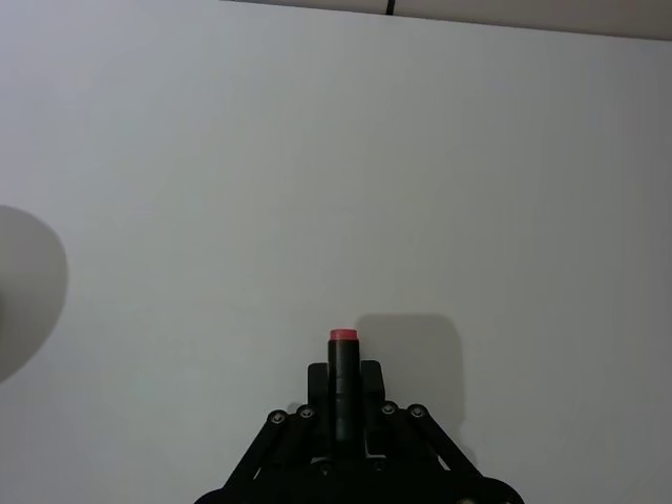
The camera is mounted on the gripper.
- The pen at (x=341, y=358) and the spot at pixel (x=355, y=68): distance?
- 18.2 cm
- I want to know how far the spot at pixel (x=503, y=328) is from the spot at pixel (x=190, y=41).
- 24.7 cm
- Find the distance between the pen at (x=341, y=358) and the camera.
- 15.5 cm
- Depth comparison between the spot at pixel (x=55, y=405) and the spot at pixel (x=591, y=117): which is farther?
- the spot at pixel (x=591, y=117)
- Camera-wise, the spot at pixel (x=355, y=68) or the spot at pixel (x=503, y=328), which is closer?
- the spot at pixel (x=503, y=328)
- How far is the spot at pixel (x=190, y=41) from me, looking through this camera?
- 25.5 cm
